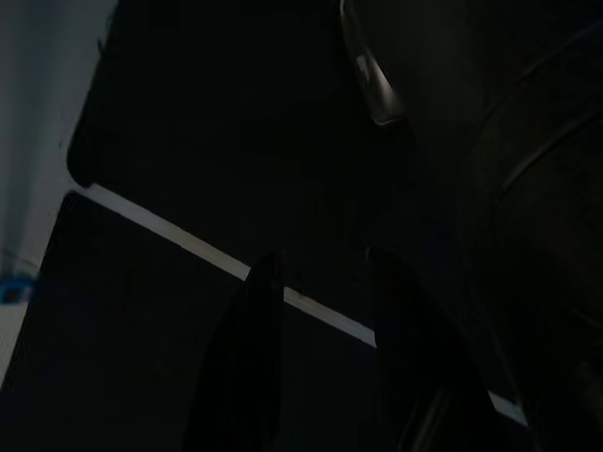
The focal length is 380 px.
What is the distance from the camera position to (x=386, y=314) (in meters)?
0.079

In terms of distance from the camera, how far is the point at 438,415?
0.205 ft
